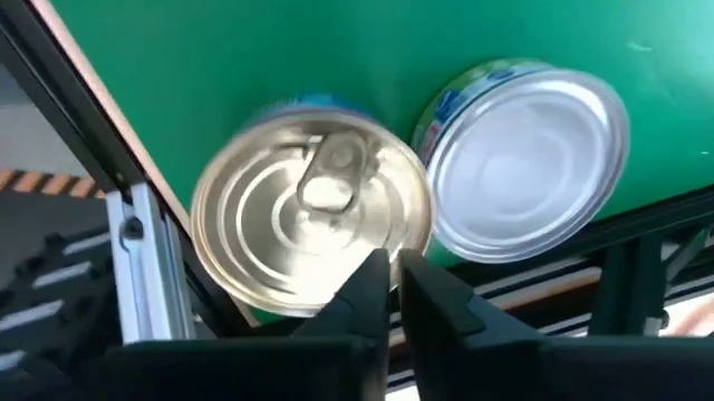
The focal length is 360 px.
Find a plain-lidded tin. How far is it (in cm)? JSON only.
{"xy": [521, 138], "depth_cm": 14.3}
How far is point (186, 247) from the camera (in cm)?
17.9
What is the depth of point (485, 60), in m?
0.15
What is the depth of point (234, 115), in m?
0.15
